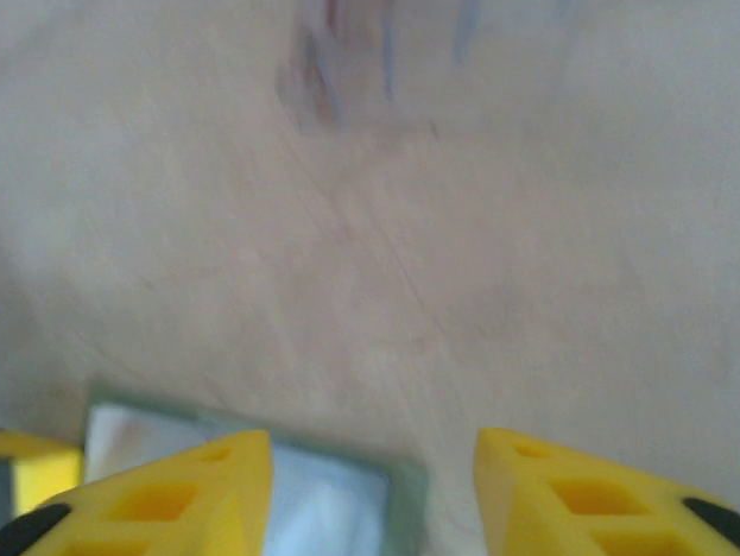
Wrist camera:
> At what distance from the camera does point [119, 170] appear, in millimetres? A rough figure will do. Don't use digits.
Two hundred twenty-three millimetres
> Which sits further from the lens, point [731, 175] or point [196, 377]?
Point [196, 377]
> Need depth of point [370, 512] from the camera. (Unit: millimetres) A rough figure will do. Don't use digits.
One hundred eighty-three millimetres
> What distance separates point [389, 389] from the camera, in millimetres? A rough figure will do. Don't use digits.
One hundred eighty-six millimetres
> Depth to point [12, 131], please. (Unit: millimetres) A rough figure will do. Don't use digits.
Two hundred forty millimetres
